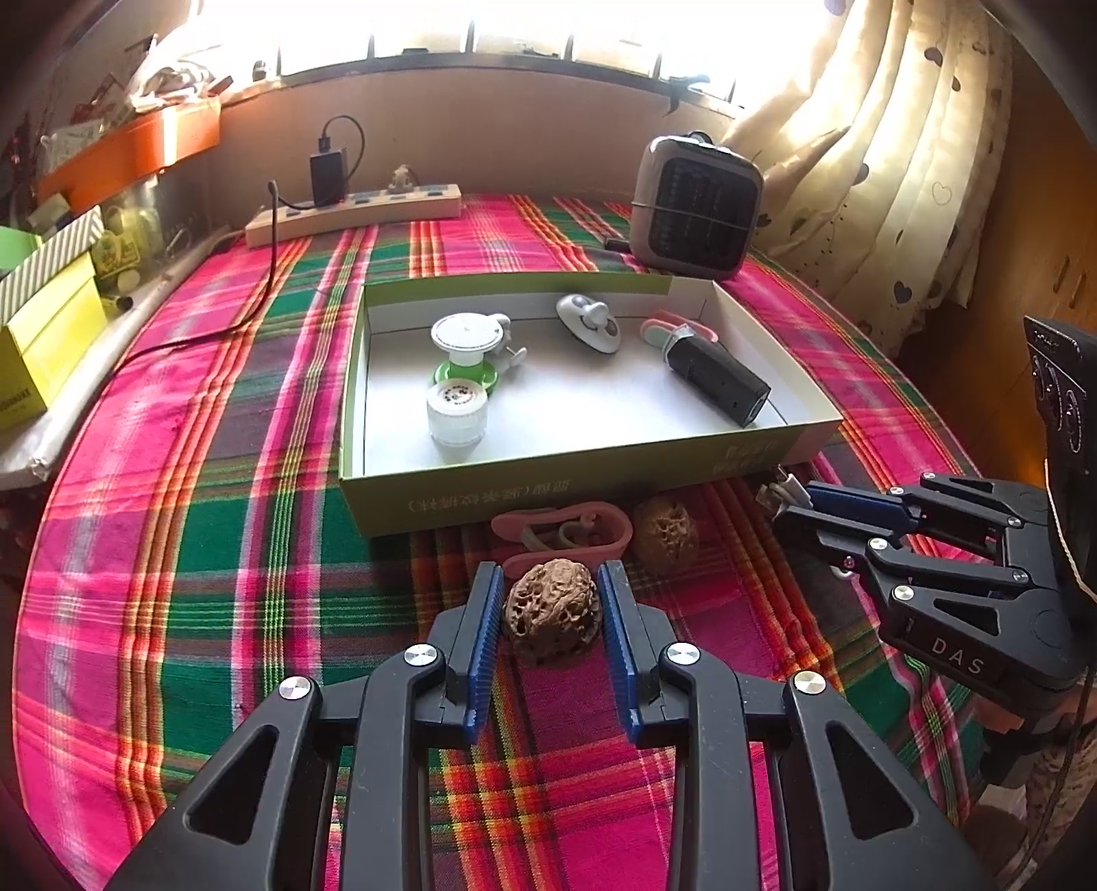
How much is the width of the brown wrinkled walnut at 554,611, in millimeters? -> 25 millimeters, roughly.
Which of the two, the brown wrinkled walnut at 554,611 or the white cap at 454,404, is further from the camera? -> The white cap sits farther back.
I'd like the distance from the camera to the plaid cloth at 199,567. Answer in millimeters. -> It's 129 millimeters away.
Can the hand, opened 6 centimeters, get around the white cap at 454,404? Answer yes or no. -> yes
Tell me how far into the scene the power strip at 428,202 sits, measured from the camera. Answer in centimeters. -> Depth: 38 centimeters.
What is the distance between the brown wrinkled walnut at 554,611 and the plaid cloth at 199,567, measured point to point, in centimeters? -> 15 centimeters
